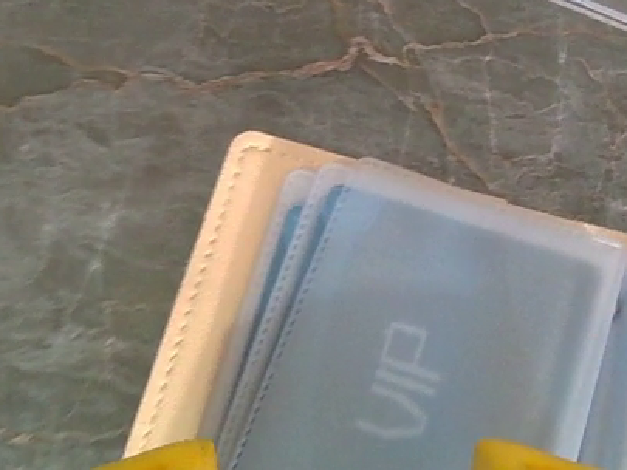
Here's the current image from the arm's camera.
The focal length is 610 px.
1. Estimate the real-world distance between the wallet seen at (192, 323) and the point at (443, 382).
50 mm
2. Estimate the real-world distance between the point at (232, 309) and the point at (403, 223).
38 mm
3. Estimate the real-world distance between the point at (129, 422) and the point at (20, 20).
100 mm
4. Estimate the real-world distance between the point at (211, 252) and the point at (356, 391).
42 mm
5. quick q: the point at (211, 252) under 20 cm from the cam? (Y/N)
Y
